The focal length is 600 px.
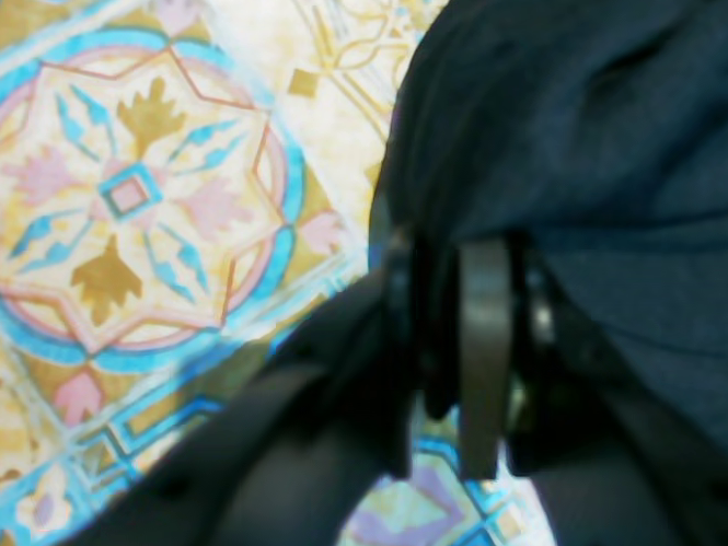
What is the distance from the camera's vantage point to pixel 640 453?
0.061 m

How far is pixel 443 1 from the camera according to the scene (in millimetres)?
171

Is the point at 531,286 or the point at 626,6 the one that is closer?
the point at 531,286

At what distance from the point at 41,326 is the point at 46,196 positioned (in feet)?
0.109

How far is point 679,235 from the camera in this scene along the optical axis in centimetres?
14.0

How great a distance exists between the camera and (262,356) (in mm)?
159

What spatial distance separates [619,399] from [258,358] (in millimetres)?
106

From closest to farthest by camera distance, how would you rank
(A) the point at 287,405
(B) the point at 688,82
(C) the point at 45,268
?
(A) the point at 287,405
(B) the point at 688,82
(C) the point at 45,268

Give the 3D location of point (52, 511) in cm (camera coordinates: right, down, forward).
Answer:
(-7.4, 5.8, 15.5)

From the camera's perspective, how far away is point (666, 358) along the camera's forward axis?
0.136 m

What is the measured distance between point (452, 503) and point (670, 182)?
0.100 meters

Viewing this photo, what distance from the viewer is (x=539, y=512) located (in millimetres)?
149

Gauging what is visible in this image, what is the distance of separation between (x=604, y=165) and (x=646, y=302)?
0.035m

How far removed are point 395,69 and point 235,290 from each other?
74 mm

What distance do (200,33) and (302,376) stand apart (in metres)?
0.126

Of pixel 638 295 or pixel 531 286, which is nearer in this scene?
pixel 531 286

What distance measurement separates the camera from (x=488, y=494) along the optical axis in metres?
0.150

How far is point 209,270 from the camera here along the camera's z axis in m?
0.162

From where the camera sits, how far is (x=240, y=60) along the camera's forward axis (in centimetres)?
17.1

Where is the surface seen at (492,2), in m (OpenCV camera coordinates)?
(0.033, -0.069, 0.152)

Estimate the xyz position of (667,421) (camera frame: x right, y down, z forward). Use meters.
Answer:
(0.036, 0.018, 0.066)

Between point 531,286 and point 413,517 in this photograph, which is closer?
point 531,286

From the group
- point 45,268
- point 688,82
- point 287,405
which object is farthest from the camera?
point 45,268
